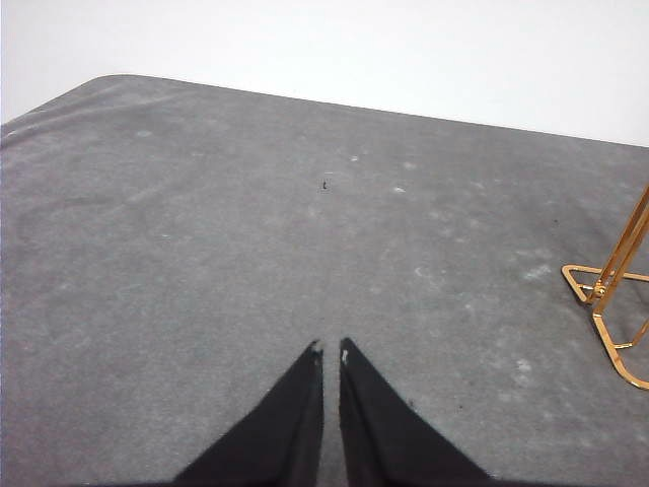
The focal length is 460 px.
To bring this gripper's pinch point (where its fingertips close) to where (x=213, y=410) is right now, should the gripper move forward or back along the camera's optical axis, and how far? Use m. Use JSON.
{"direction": "forward", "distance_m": 0.114}

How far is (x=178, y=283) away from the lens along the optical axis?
31.6 centimetres

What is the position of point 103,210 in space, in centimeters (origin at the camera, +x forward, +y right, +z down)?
(37.9, -18.7, -2.8)

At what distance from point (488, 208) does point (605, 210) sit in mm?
141

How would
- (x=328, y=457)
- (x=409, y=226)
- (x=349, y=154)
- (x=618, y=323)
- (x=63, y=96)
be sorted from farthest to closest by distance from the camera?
(x=63, y=96), (x=349, y=154), (x=409, y=226), (x=618, y=323), (x=328, y=457)

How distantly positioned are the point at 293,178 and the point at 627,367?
325 mm

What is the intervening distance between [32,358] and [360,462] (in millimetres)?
231

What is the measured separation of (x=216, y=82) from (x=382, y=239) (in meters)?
0.44

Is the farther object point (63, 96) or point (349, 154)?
point (63, 96)

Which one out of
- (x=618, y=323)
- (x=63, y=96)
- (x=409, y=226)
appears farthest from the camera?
(x=63, y=96)

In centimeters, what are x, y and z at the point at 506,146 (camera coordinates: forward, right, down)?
(63.5, 23.9, -13.4)

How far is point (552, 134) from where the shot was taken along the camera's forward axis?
706 millimetres

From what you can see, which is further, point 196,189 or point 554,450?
point 196,189

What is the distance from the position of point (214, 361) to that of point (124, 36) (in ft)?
1.96

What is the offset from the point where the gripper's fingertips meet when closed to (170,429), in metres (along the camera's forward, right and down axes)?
(0.103, -0.080, 0.061)

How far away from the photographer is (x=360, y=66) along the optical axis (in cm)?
67.4

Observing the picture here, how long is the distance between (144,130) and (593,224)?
1.620 ft

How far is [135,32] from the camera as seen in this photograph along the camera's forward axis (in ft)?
2.19

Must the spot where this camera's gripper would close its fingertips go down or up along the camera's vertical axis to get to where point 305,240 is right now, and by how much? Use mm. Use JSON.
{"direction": "up", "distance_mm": 32}

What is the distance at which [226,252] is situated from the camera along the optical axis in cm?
35.3

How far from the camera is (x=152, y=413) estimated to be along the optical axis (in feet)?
0.76

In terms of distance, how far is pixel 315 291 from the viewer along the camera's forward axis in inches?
12.86

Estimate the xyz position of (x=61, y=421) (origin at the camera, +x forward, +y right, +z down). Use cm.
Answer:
(22.2, -13.0, 8.5)

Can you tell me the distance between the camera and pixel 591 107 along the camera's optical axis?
2.256ft

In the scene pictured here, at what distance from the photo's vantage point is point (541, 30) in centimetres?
63.5

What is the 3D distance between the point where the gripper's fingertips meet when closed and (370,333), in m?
0.18
